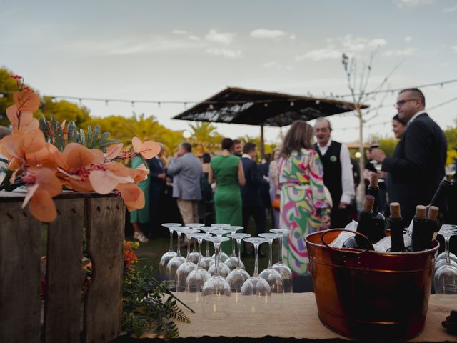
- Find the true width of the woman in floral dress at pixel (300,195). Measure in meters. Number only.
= 0.39
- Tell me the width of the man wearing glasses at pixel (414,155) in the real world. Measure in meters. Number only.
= 0.53
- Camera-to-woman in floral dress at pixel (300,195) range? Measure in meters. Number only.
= 4.49
